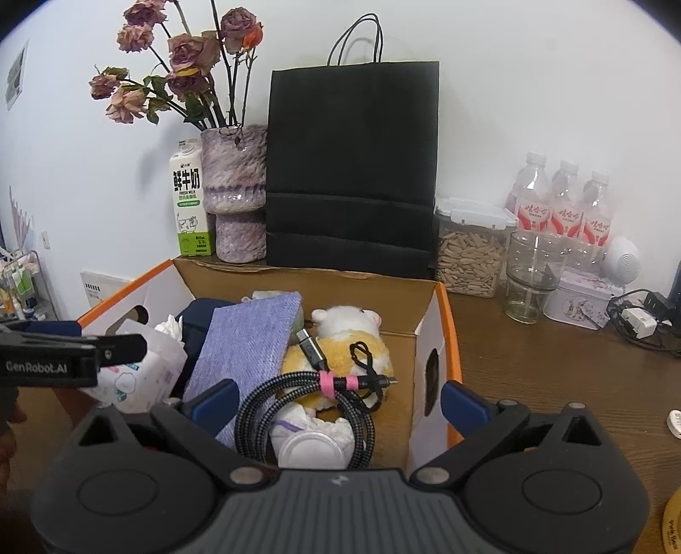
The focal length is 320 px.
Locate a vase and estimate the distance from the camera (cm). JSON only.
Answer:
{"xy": [234, 192], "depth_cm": 46.8}

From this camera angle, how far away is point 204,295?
0.38 metres

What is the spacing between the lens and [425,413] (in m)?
0.22

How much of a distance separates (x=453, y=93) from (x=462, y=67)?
0.169 feet

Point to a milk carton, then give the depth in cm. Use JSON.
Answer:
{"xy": [190, 200], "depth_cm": 52.9}

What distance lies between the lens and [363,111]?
364 mm

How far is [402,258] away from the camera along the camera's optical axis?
1.443 ft

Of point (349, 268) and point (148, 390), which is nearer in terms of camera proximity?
point (148, 390)

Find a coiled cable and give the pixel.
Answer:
(298, 405)

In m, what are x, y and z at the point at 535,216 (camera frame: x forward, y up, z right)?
(0.397, 0.137, 0.291)

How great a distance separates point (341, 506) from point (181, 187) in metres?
0.62

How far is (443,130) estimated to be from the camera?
1.428 ft

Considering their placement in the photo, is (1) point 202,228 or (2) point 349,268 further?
(1) point 202,228

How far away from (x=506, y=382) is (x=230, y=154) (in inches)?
19.33

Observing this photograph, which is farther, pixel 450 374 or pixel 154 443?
pixel 450 374

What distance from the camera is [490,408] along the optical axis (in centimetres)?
9.4

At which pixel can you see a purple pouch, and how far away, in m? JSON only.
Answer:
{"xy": [251, 345], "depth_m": 0.240}

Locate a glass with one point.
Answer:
(532, 277)

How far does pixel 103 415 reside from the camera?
0.222ft

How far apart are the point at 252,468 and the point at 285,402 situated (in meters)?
0.14

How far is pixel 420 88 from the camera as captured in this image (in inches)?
12.60

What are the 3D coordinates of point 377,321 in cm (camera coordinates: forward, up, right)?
(30.3, -1.3, 3.4)

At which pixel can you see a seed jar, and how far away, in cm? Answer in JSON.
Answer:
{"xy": [470, 252], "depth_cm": 41.2}
